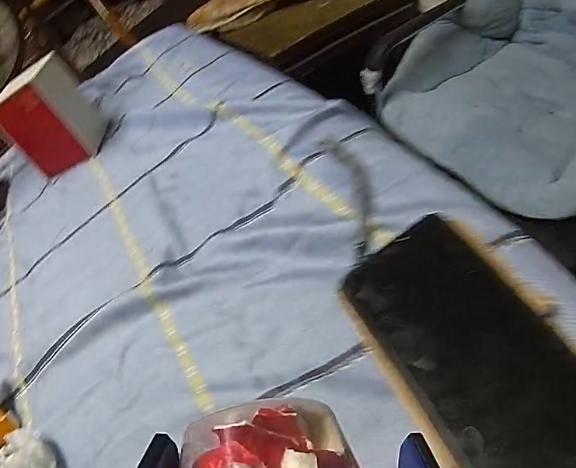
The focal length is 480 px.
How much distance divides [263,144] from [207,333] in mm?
189

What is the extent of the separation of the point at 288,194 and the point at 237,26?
1292 mm

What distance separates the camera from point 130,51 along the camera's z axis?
848 millimetres

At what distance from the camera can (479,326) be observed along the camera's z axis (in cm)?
22.5

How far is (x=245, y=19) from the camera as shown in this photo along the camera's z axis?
146.2 centimetres

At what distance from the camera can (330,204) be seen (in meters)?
0.348

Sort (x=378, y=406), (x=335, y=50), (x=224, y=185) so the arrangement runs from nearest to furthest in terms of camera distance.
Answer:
(x=378, y=406), (x=224, y=185), (x=335, y=50)

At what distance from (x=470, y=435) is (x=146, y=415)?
0.211 m

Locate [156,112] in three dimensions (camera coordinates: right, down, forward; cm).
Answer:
(-16.5, -15.9, 58.3)

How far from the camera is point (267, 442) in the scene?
9.7 centimetres

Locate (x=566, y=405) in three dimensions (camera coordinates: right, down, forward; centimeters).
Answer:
(12.6, 7.2, 17.9)

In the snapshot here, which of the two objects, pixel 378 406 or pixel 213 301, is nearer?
pixel 378 406

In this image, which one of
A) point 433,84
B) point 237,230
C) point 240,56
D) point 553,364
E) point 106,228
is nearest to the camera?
point 553,364

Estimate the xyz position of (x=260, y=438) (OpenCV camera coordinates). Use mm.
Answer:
(-6, 44, 98)

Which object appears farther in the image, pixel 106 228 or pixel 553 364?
pixel 106 228

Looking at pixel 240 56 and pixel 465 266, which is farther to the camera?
pixel 240 56

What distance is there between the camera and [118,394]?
31.9 centimetres

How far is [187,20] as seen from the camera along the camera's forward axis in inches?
62.80

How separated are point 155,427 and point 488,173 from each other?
62.4 cm

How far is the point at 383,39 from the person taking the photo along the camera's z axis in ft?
2.800

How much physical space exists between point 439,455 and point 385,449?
33 mm

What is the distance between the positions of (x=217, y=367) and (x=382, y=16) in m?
1.279

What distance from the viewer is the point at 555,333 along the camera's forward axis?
0.201 metres
